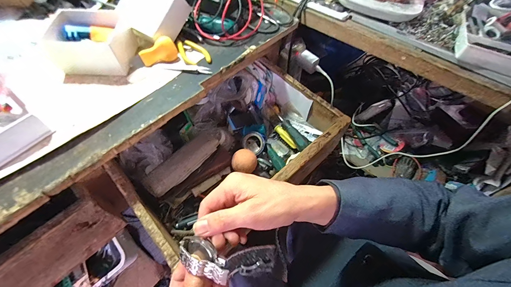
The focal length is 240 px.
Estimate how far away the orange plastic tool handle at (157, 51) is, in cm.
39.7
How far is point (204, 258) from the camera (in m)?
0.248
